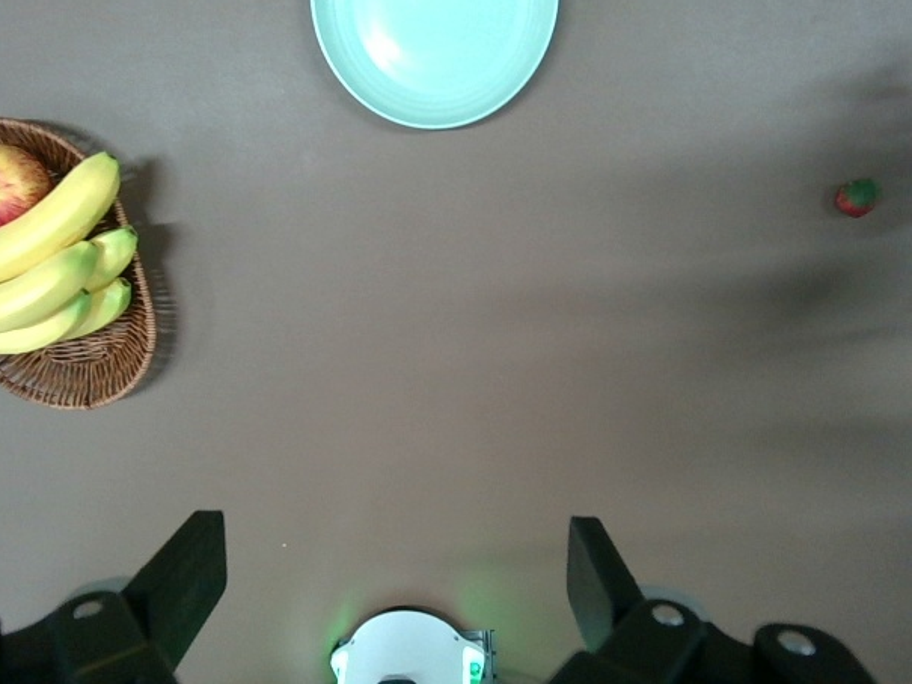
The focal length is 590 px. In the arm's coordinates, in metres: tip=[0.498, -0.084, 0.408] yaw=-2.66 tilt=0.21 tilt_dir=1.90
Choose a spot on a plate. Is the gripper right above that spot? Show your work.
Plate: pixel (434, 42)
Spot straight below the gripper: (437, 267)
Gap right in the picture ≈ 0.001 m
Gap up in the picture ≈ 0.196 m
Picture right, in the arm's axes = (cos(yaw), sin(yaw)) = (cos(-2.66), sin(-2.66)) = (-0.886, -0.463)
Picture up, in the arm's axes = (-sin(yaw), cos(yaw)) = (0.463, -0.886)
Move = gap right × picture right + gap up × picture up = 0.001 × (-0.886, -0.463) + 0.196 × (0.463, -0.886) = (0.090, -0.174) m
New position = tip + move = (0.498, -0.084) + (0.090, -0.174) = (0.588, -0.258) m
Length of the move = √(0.090² + (-0.174)²) = 0.196 m
Lined up (within 0.02 m)? 0.196 ≥ 0.02, so no
